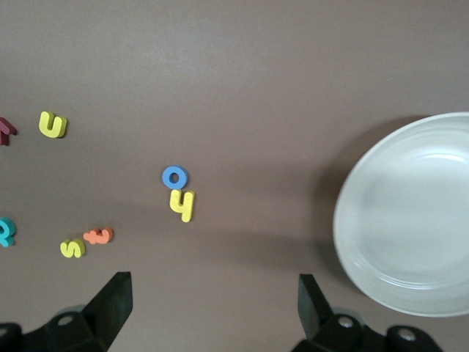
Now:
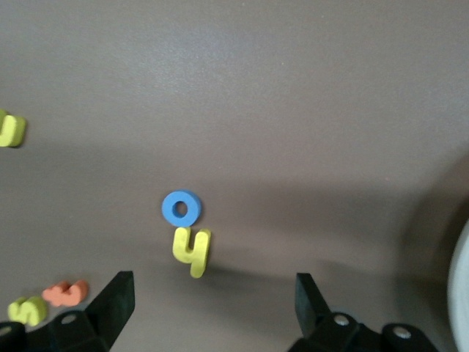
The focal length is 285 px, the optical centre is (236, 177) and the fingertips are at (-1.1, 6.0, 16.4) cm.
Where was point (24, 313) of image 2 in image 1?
[71, 249]
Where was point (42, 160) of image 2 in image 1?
[79, 146]
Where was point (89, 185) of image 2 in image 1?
[111, 163]
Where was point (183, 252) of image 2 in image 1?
[176, 205]
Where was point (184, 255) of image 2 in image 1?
[177, 207]
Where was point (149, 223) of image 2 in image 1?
[153, 187]
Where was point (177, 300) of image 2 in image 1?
[174, 237]
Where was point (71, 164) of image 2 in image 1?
[99, 149]
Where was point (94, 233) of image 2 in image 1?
[116, 195]
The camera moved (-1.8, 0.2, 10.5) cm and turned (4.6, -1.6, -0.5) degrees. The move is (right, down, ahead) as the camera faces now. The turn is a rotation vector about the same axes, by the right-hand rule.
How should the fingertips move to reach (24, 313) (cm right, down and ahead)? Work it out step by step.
In image 1: (71, 249)
Lens distortion: small
Corrected for the turn = (71, 249) rotated by (-4.6, 1.6, 0.5) degrees = (77, 271)
Shift in x = 77 - 24 = 53 px
Pixels from centre = 77 - 236 = -159 px
Depth = (focal length · move right - pixels from centre · move ahead) / shift = (285 · (-1.8) - (-159) · 10.5) / 53 = (-513 - (-1669.5)) / 53 = 1156.5 / 53 = 21.8 cm
Right of the camera ≈ -16.4 cm
Down from the camera ≈ 10.6 cm
From the fingertips = (right, down, depth) - fingertips = (-16.4, 10.6, 21.8) - (-1.1, 6.0, 16.4) = (-15.3, 4.6, 5.4) cm
Between the fingers? no
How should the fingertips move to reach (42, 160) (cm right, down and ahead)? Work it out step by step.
In image 1: (79, 146)
Lens distortion: small
Corrected for the turn = (79, 146) rotated by (-4.6, 1.6, 0.5) degrees = (90, 168)
Shift in x = 90 - 42 = 48 px
Pixels from centre = 90 - 236 = -146 px
Depth = (focal length · move right - pixels from centre · move ahead) / shift = (285 · (-1.8) - (-146) · 10.5) / 48 = (-513 - (-1533)) / 48 = 1020 / 48 = 21.2 cm
Right of the camera ≈ -14.7 cm
Down from the camera ≈ -1.3 cm
From the fingertips = (right, down, depth) - fingertips = (-14.7, -1.3, 21.2) - (-1.1, 6.0, 16.4) = (-13.6, -7.3, 4.8) cm
Between the fingers? no
